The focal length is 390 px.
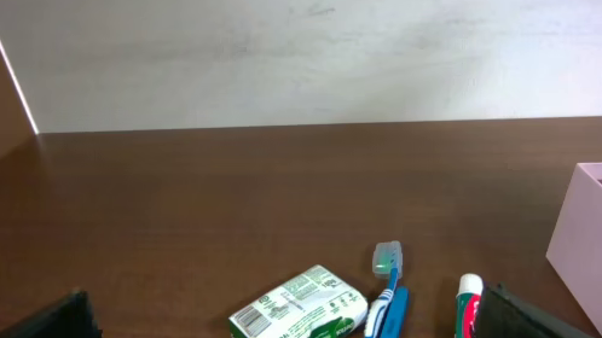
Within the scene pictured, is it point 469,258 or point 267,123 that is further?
point 267,123

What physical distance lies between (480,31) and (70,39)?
61.6 cm

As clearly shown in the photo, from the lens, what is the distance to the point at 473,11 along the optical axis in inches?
21.01

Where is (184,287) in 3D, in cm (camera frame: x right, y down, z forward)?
(-10.2, 10.4, 33.8)

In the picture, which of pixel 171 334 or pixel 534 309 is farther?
pixel 171 334

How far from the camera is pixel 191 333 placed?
0.295 metres

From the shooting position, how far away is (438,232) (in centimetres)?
38.2

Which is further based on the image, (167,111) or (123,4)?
(167,111)

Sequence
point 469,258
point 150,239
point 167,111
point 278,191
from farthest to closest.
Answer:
1. point 167,111
2. point 278,191
3. point 150,239
4. point 469,258

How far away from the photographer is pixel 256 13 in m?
0.563

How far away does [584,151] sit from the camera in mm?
497

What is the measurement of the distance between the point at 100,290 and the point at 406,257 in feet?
0.901

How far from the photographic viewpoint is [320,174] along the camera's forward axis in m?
0.494

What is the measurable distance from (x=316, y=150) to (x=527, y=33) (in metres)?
0.329

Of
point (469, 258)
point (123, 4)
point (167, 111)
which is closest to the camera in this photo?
point (469, 258)

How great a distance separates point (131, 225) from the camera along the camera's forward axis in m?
0.428

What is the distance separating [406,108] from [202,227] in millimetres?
365

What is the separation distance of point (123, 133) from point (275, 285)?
468 mm

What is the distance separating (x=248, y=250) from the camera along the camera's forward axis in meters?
0.377

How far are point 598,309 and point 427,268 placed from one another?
0.119 metres

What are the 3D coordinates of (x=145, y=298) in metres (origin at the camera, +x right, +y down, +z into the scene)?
(-0.133, 0.111, 0.330)

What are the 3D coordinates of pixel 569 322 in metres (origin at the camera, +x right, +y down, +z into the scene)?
(0.193, 0.111, 0.284)

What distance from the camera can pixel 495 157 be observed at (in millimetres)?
499
